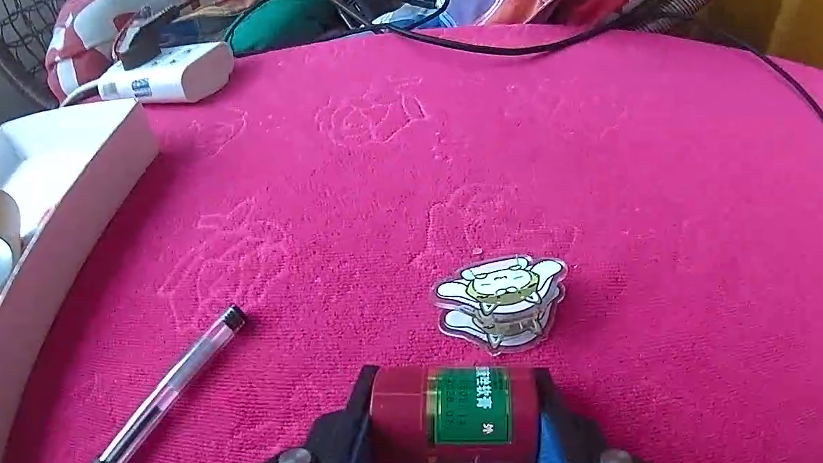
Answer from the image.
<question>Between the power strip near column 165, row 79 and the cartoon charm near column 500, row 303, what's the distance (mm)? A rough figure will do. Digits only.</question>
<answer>272</answer>
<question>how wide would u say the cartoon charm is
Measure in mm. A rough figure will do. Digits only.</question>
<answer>41</answer>
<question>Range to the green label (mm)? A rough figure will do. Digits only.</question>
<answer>98</answer>
